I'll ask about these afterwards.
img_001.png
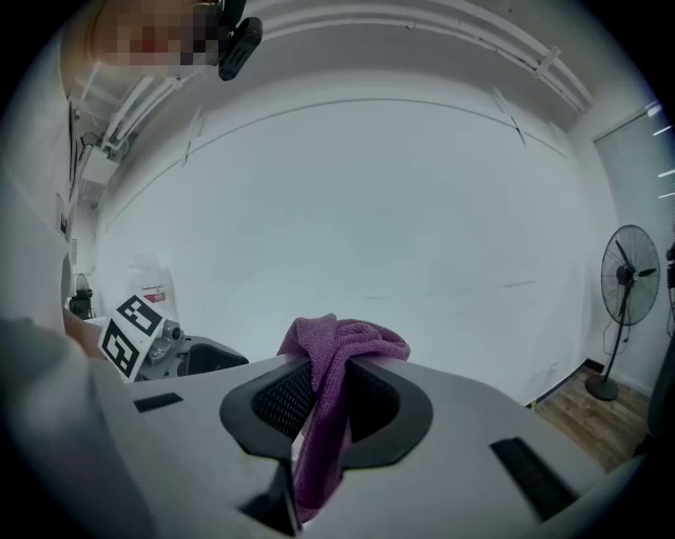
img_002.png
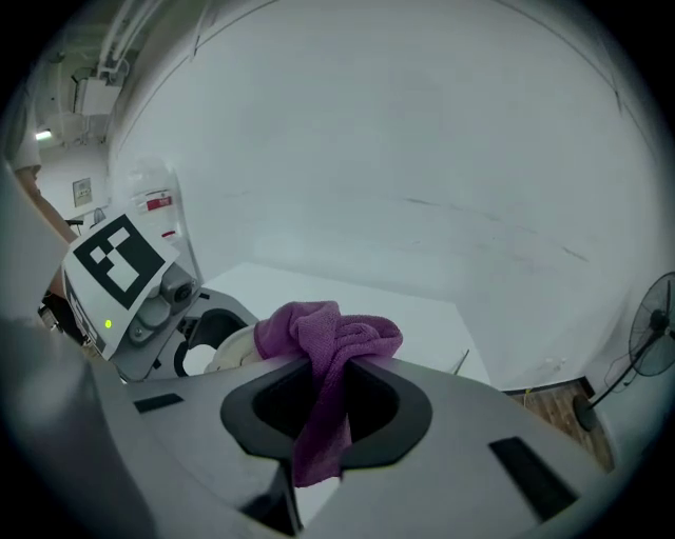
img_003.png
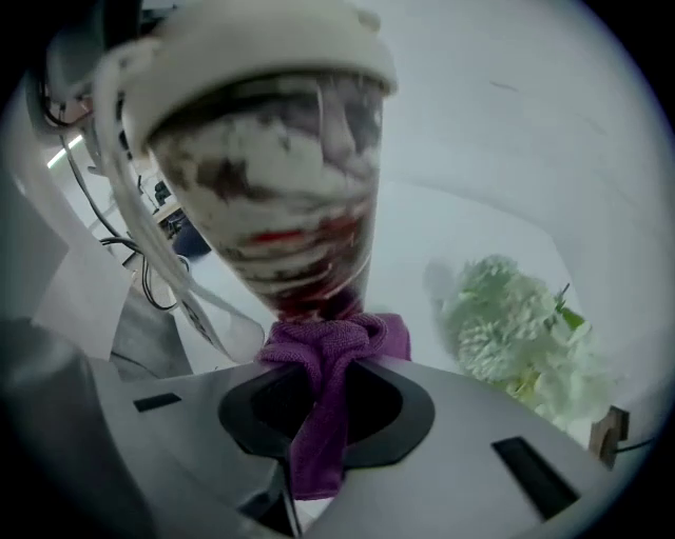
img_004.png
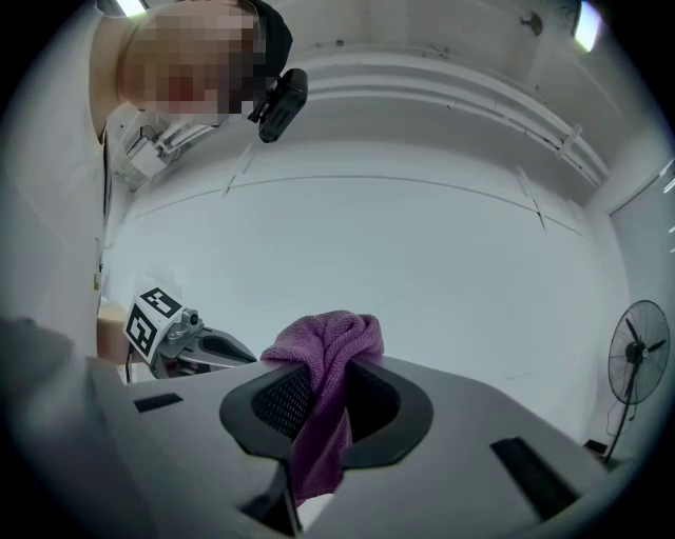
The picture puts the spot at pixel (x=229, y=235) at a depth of 34.9 inches.
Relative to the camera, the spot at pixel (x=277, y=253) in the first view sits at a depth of 27.3 inches.
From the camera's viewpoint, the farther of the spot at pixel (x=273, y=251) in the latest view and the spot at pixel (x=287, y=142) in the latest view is the spot at pixel (x=287, y=142) in the latest view.
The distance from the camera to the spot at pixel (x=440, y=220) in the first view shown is 24.8 inches.
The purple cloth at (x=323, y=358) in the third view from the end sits 3.1 inches from the camera.
